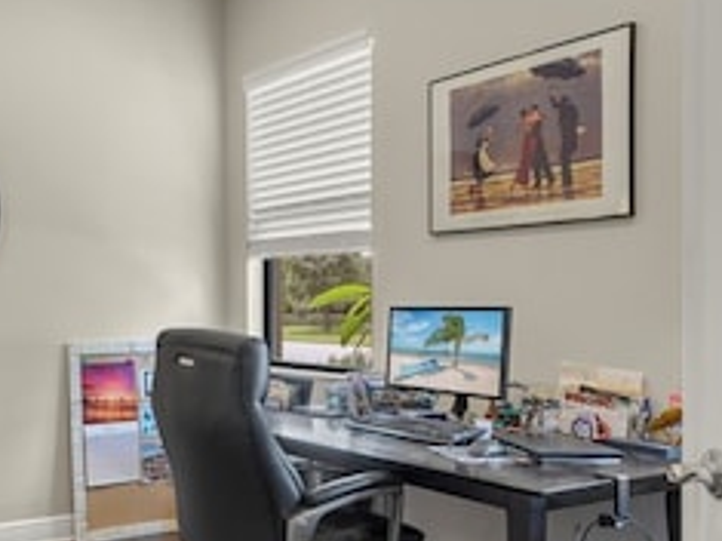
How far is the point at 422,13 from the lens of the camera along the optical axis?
11.2 feet

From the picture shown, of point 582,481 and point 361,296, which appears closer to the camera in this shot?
point 582,481

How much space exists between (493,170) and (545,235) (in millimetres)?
296

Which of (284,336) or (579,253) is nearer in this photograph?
(579,253)

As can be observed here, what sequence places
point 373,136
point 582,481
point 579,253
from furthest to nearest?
point 373,136 > point 579,253 > point 582,481

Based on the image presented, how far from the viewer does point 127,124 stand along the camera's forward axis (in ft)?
13.2

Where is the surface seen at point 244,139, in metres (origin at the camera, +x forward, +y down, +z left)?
(4.29, -0.65, 0.61)

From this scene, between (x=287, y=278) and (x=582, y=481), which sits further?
(x=287, y=278)

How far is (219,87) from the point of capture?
14.5 ft

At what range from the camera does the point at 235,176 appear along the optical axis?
4332mm

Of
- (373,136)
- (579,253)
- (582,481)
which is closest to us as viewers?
(582,481)

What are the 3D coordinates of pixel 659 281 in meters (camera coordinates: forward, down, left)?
(2.76, 0.04, -0.79)

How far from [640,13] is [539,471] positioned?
1.37 m

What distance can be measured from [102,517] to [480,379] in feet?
6.20

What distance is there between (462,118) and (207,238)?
1.59 m

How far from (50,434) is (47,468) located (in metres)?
0.16

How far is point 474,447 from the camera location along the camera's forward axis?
2.63 metres

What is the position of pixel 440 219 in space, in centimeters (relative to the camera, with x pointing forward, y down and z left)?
(332, -18, -25)

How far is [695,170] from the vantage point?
4.30 feet

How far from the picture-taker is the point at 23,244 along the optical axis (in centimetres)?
361

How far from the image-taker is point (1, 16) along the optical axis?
11.7ft

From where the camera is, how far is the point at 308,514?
2.21 meters

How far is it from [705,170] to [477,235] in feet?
6.35
